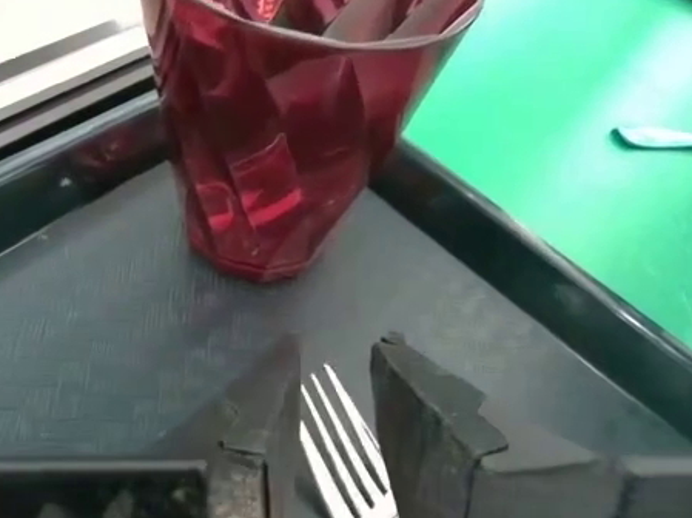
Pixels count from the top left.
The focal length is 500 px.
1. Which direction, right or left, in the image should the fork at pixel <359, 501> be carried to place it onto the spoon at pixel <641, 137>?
right
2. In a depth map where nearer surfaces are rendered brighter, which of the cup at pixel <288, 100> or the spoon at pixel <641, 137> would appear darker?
the spoon
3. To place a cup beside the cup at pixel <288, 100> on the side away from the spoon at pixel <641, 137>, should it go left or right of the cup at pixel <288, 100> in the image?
left
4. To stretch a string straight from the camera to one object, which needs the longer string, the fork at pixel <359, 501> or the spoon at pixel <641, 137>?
the spoon
